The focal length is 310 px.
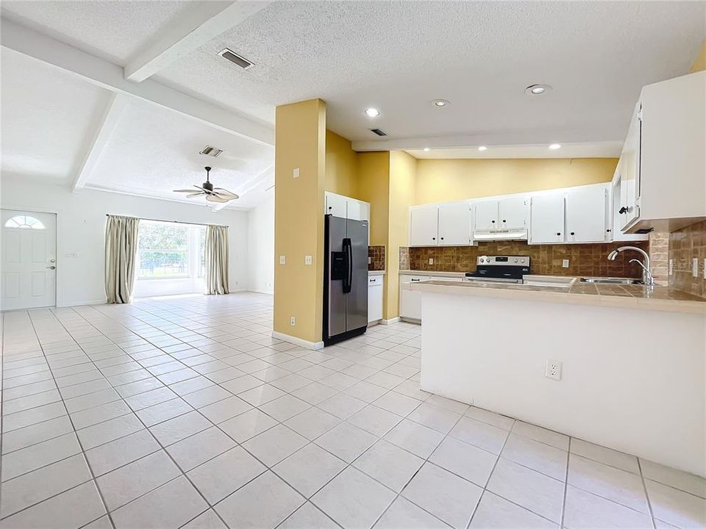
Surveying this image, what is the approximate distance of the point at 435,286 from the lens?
8.03ft

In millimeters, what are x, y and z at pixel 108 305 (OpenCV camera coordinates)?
(-5553, 927, 7062)

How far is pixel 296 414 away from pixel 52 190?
25.6 ft

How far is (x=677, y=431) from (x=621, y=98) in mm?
3235

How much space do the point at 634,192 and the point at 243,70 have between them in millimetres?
3457

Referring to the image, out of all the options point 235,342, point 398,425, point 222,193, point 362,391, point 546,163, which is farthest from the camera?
point 222,193

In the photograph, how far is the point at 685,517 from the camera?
1.37 m

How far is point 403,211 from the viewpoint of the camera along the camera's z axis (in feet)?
18.4

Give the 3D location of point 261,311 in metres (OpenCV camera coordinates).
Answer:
(-1.93, 0.99, 6.57)

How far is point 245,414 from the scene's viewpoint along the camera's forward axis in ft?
7.27

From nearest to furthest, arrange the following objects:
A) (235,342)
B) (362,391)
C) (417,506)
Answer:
(417,506)
(362,391)
(235,342)

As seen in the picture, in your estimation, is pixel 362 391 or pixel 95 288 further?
pixel 95 288

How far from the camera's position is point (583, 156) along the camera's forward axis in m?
4.67

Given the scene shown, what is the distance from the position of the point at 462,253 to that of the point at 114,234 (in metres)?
7.86

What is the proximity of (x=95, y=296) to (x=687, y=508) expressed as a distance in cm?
945

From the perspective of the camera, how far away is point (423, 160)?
594 cm

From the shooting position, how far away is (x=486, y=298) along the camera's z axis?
2318 mm

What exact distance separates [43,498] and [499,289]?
2.70 metres

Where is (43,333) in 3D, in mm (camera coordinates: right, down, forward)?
(-4431, 983, 4445)

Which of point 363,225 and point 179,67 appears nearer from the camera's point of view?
point 179,67

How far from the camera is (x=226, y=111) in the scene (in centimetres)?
434

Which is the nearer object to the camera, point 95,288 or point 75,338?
point 75,338

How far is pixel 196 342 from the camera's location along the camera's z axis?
162 inches
